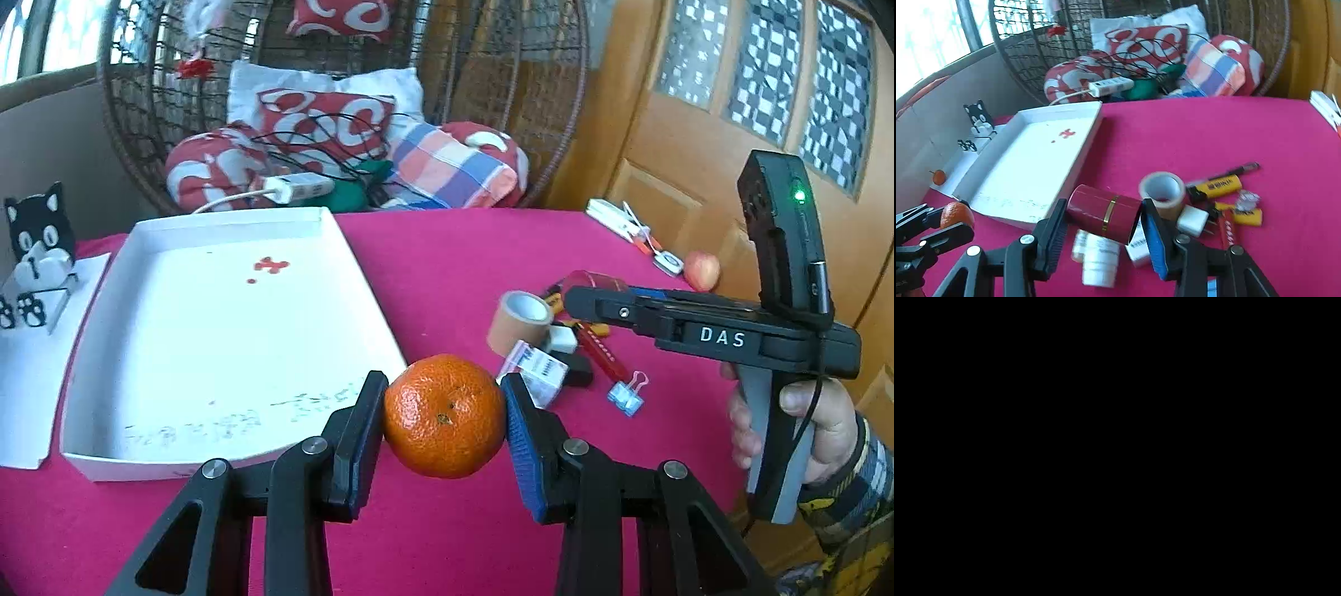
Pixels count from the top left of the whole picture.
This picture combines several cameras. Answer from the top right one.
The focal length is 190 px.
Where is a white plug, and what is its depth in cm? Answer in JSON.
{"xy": [1192, 221], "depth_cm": 18.1}
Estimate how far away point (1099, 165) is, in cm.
31.8
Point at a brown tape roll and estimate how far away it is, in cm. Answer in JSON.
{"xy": [1163, 191], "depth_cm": 21.2}
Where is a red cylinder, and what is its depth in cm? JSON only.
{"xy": [1103, 214], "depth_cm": 10.0}
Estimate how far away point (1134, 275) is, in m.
0.174
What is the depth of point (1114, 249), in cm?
18.1
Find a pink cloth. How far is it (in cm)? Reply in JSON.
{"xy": [1230, 136], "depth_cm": 29.0}
